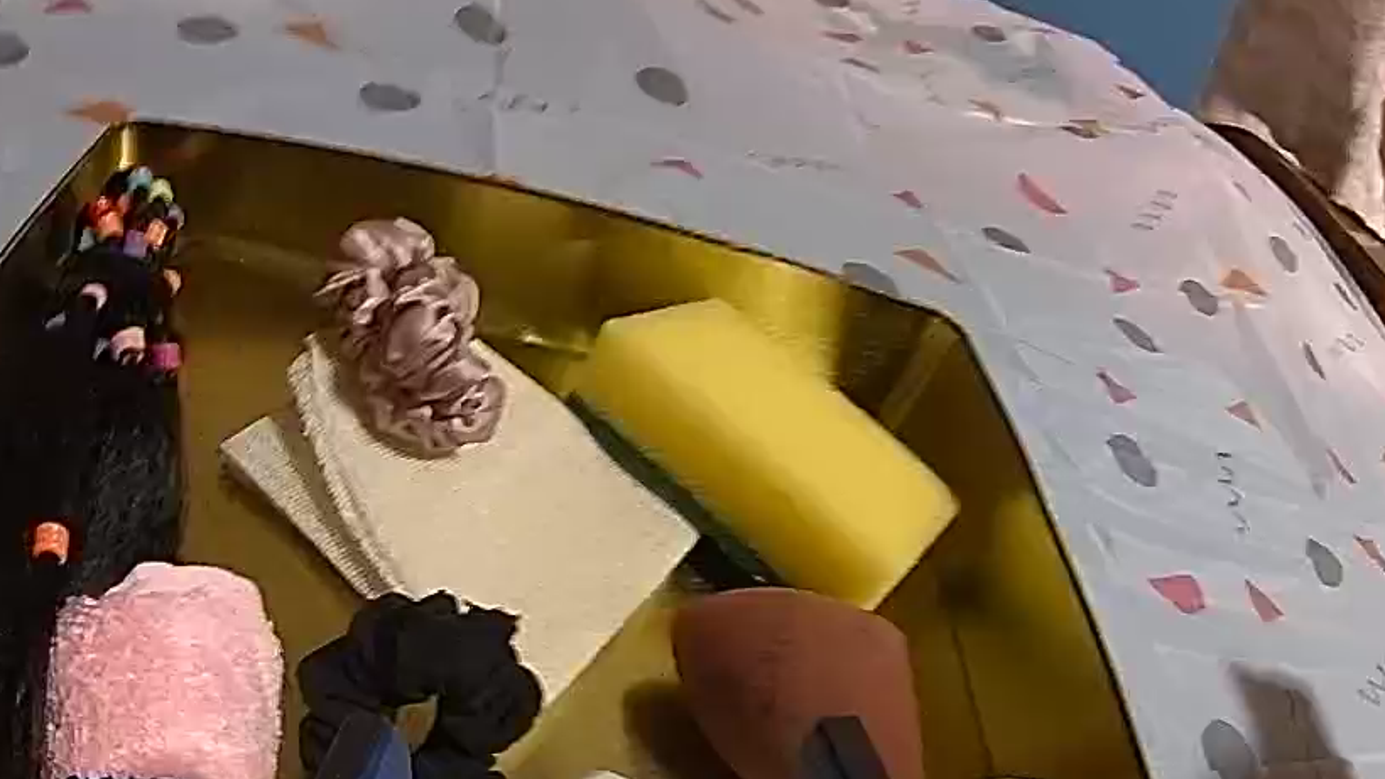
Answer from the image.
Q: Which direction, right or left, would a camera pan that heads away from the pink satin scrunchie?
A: Right
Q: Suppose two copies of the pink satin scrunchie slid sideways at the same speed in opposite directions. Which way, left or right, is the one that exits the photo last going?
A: Right
